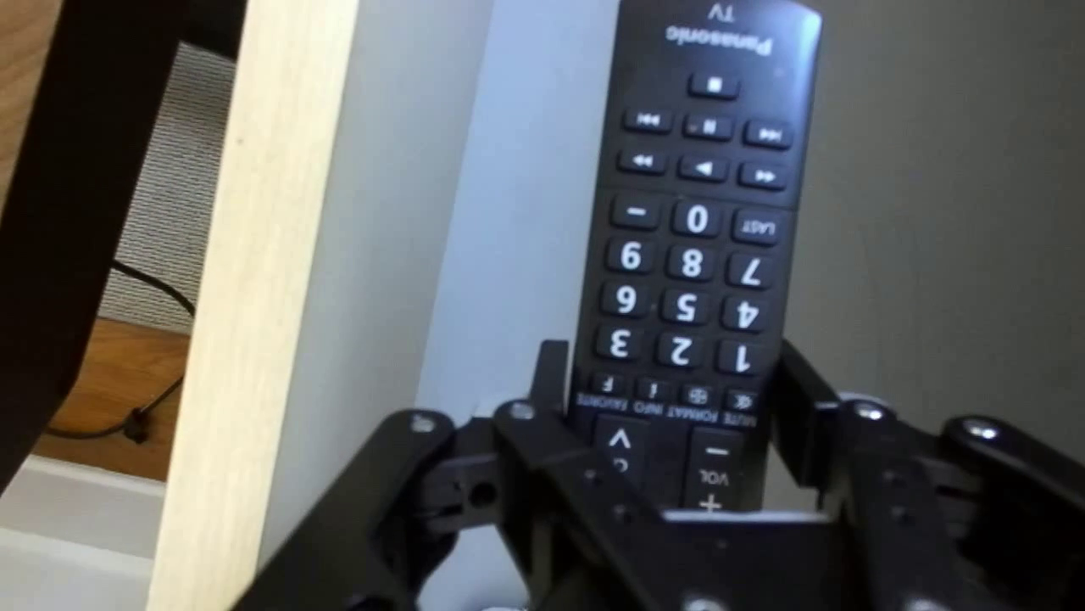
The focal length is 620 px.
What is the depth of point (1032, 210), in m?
0.34
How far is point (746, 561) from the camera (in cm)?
8.7
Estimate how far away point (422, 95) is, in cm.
22.4
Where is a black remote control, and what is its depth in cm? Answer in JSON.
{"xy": [680, 336], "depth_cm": 14.7}
